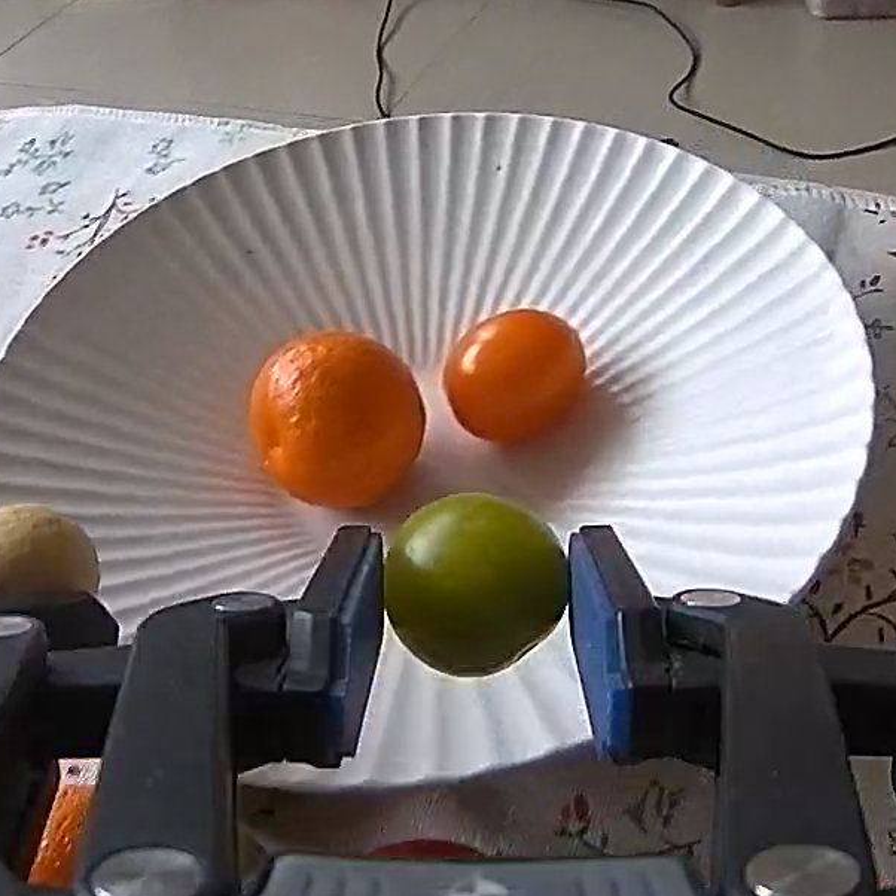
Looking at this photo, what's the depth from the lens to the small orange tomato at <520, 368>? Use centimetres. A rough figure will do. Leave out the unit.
26
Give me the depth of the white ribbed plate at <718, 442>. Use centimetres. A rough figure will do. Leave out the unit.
24
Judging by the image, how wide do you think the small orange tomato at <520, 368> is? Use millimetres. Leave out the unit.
34
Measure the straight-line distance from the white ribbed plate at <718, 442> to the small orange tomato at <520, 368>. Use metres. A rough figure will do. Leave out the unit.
0.05
